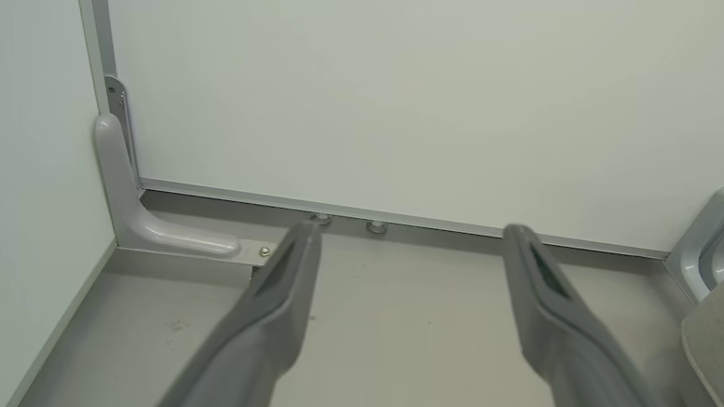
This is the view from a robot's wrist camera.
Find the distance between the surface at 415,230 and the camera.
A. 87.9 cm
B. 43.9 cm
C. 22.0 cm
A
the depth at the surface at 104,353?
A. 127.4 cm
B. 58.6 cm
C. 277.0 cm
B
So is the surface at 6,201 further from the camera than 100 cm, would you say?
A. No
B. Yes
A
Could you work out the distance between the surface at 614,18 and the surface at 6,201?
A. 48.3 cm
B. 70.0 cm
B
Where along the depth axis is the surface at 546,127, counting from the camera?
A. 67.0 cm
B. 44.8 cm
A
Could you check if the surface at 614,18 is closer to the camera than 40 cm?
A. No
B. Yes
A
